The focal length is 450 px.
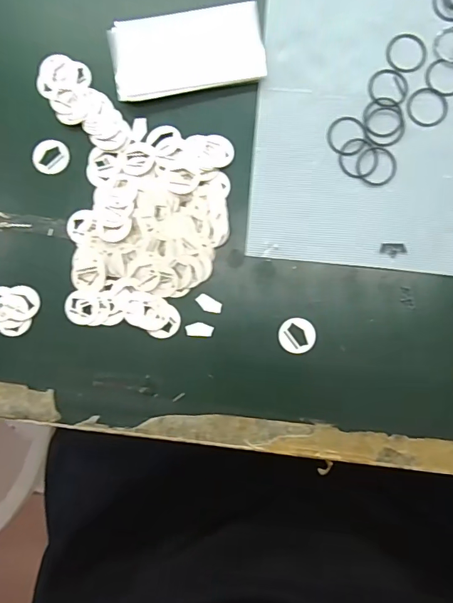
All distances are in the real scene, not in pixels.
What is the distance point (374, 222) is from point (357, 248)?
0.054ft

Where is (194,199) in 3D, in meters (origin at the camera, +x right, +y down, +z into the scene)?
(-0.017, -0.053, 0.232)

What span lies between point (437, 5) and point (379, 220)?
0.121m

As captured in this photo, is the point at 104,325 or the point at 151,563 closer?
the point at 104,325

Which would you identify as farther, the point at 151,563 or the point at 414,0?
the point at 151,563

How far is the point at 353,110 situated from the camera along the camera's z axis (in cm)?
23.6

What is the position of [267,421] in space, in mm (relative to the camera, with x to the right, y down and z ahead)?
(22, 63, 234)

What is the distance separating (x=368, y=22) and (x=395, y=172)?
0.083m

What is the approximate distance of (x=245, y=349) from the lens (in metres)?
0.236

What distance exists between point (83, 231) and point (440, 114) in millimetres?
199

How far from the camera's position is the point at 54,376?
239mm

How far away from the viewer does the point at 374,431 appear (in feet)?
0.760

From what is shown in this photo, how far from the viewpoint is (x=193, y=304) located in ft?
0.777

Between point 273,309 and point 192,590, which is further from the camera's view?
point 192,590

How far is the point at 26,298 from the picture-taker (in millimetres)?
238

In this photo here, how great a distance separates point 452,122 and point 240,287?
5.60 inches

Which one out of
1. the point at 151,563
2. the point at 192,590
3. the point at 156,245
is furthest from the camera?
the point at 151,563

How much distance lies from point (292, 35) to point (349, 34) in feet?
0.101

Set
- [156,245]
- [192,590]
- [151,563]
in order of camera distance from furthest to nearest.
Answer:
[151,563], [192,590], [156,245]

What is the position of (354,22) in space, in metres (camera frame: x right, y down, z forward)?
(0.069, -0.150, 0.239)

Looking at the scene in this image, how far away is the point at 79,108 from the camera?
9.48 inches

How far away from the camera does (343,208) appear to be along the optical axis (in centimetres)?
23.5

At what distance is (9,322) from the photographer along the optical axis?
0.238 meters
